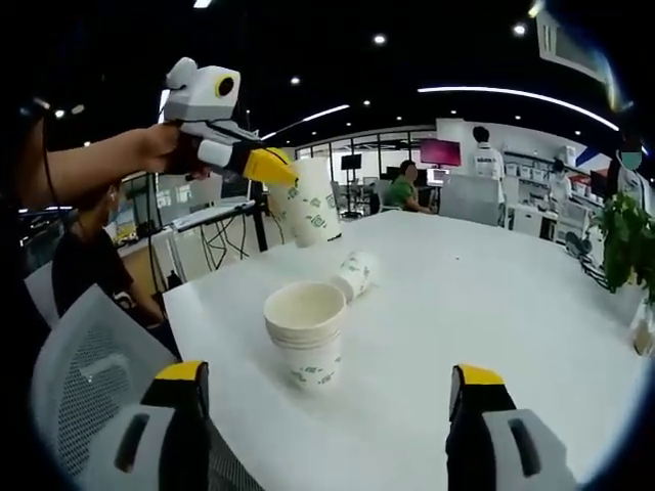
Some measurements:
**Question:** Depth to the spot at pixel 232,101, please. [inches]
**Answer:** 7.0 in.

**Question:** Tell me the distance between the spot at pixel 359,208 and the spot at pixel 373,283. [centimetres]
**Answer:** Roughly 470.8 cm in a straight line.

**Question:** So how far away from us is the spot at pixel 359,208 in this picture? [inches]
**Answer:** Approximately 192.8 in.

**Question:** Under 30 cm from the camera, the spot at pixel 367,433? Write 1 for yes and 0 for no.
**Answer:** 1

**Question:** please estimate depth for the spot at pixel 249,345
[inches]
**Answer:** 11.1 in, roughly.

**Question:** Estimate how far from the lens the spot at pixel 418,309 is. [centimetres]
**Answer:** That's 33.2 cm.

